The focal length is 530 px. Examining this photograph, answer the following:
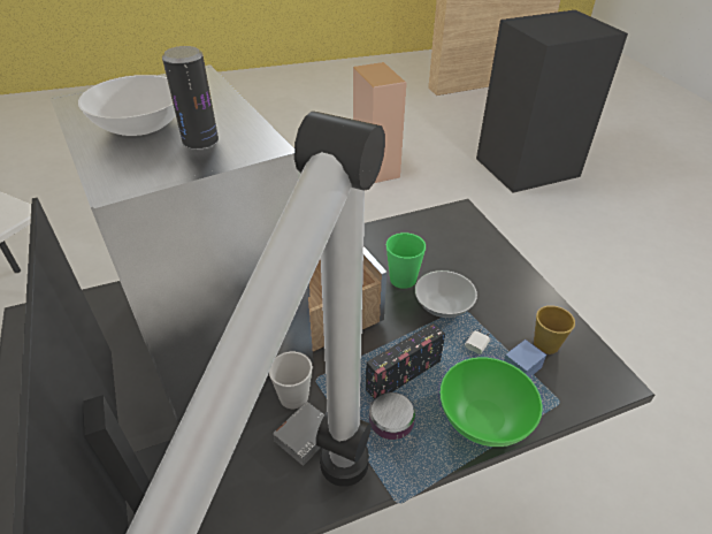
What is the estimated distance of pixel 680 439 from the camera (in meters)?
1.771

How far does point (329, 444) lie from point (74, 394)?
38.0cm

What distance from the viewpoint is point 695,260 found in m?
2.446

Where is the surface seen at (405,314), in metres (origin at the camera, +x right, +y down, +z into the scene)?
(0.113, 0.109, 1.211)

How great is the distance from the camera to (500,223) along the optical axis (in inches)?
104.31

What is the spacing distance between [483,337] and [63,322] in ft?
2.582

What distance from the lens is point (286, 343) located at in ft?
3.373

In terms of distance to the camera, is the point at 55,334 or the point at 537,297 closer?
the point at 55,334

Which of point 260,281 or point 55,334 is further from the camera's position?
point 55,334

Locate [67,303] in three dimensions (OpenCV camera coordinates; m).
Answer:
(-0.421, 0.053, 0.780)

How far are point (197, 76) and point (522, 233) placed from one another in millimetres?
2144

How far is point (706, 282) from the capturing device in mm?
2337

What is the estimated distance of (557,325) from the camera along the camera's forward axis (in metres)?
1.137

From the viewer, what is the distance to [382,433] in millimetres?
965

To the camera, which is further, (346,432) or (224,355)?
(346,432)

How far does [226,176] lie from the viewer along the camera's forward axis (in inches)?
29.31

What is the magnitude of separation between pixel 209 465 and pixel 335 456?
1.616ft
